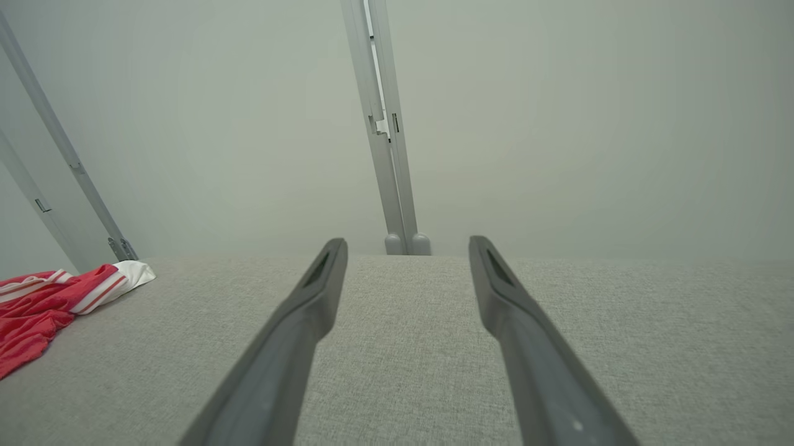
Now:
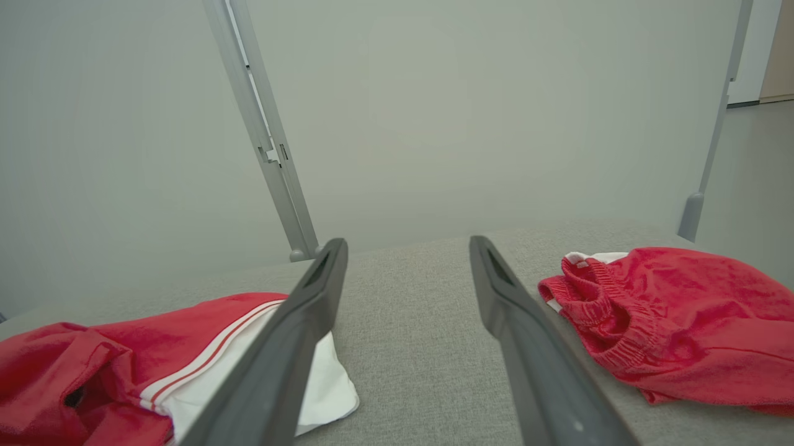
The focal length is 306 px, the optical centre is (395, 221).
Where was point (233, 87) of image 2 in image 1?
[350, 43]
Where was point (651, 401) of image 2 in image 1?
out of view
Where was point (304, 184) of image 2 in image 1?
[412, 162]
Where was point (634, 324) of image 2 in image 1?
out of view
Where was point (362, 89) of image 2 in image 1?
[502, 47]
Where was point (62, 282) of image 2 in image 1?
[182, 230]
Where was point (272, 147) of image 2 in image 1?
[383, 118]
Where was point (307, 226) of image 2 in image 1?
[408, 210]
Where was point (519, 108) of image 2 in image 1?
[732, 81]
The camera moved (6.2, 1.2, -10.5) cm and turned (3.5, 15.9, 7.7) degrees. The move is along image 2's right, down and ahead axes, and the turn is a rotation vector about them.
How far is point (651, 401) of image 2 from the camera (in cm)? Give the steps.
Same point in image 1: out of view, so can't triangulate
Depth by eye ≈ 19.5 cm
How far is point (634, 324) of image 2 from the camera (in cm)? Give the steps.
Same point in image 1: out of view, so can't triangulate
Depth by eye ≈ 19.8 cm
